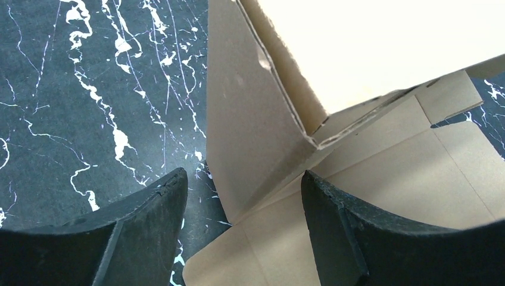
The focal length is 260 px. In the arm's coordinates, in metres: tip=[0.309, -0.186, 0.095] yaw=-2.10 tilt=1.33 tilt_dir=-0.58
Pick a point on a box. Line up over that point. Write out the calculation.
Box: pixel (318, 64)
Where the gripper would land: (243, 176)
Error right in the picture ≈ -0.002 m
Error up in the picture ≈ -0.006 m, ignoring height (the point only appears above the landing spot because of the viewpoint)
Picture right, in the arm's axes = (cos(yaw), sin(yaw)) = (cos(-2.10), sin(-2.10)) = (-0.505, -0.863)
Picture up, in the arm's axes = (-sin(yaw), cos(yaw)) = (0.863, -0.505)
Move = error right × picture right + error up × picture up = -0.002 × (-0.505, -0.863) + (-0.006) × (0.863, -0.505) = (-0.004, 0.005) m
New position = tip + move = (0.309, -0.186) + (-0.004, 0.005) = (0.305, -0.181) m
Length of the move = √((-0.004)² + 0.005²) = 0.006 m
Lined up already (within 0.02 m)? 0.006 < 0.02, so yes
